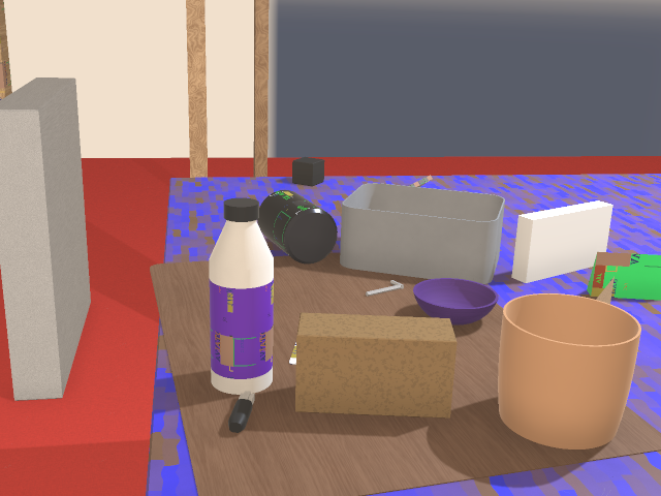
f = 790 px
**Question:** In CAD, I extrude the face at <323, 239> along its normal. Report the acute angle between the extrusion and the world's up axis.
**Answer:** 90 deg.

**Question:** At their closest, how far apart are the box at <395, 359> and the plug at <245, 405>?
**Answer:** 3.6 cm.

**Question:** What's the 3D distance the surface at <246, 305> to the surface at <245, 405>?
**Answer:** 8.3 cm.

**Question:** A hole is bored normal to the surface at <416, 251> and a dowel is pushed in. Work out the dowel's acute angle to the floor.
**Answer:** 0 deg.

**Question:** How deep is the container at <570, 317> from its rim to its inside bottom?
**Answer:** 9.0 cm.

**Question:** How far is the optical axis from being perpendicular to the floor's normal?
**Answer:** 18 deg.

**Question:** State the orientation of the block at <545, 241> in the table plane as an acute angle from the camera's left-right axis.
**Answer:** 34 deg.

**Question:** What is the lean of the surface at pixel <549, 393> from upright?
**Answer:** 3 deg.

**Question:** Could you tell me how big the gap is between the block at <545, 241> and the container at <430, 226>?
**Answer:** 2.2 cm.

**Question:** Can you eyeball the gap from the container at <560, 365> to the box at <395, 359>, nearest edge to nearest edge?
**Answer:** 3.8 cm.

